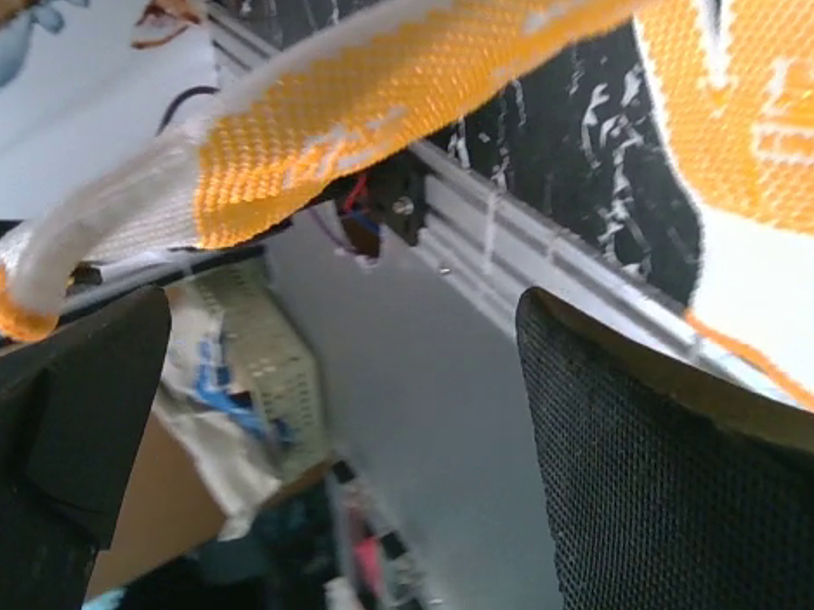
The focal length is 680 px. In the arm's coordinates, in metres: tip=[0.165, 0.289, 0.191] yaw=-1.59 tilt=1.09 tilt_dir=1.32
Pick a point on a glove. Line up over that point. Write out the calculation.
Glove: pixel (374, 84)
Where the gripper would land: (810, 123)
Gap right in the image ≈ -0.025 m
Gap up in the image ≈ 0.037 m
Image right, in the arm's axes = (cos(yaw), sin(yaw)) = (cos(-1.59), sin(-1.59)) = (-0.019, -1.000)
Image up, in the arm's axes = (-sin(yaw), cos(yaw)) = (1.000, -0.019)
Move = gap right × image right + gap up × image up = -0.025 × (-0.019, -1.000) + 0.037 × (1.000, -0.019) = (0.037, 0.024) m
New position = tip + move = (0.165, 0.289) + (0.037, 0.024) = (0.202, 0.313) m
Length of the move = √(0.037² + 0.024²) = 0.044 m
Lined up to begin with (within 0.02 m)? 0.044 ≥ 0.02, so no
